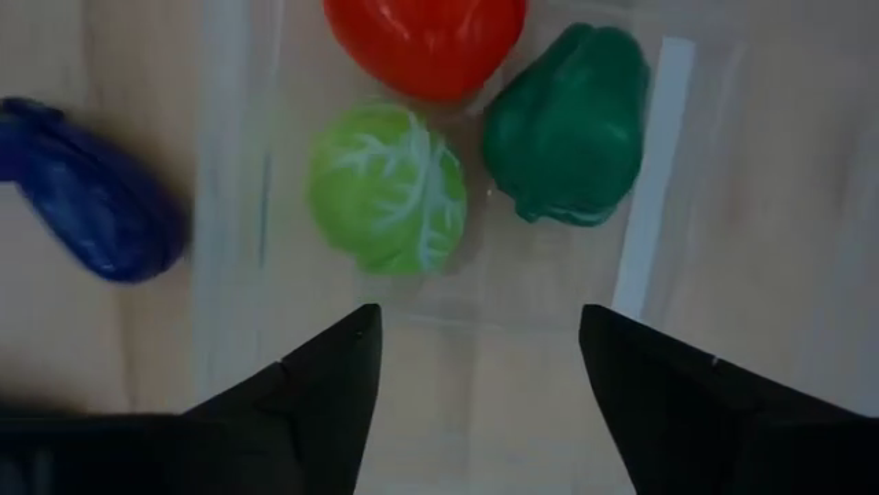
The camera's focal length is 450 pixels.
Operator: Would moving the light green cabbage at (387,189) a bit to the left, as the camera sees it, bring it sideways closer to the dark green pepper at (566,125)?
Robot: no
Operator: To widen the gap between the dark green pepper at (566,125) and the light green cabbage at (387,189) by nudging only the light green cabbage at (387,189), which side of the light green cabbage at (387,189) do you touch, left or right, in the camera's view?
Robot: right
